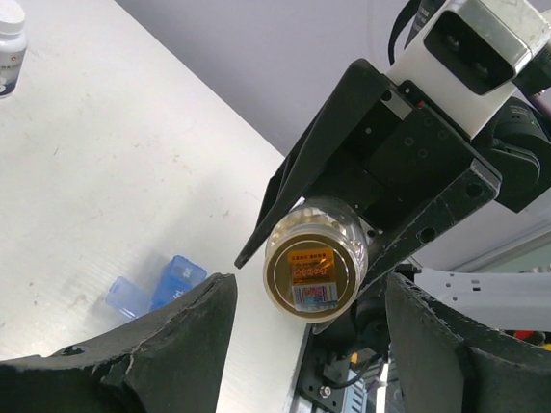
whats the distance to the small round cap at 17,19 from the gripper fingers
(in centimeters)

36cm

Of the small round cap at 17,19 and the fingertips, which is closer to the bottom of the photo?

the fingertips

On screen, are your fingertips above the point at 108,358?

yes

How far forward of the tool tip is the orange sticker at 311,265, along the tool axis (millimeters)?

7mm

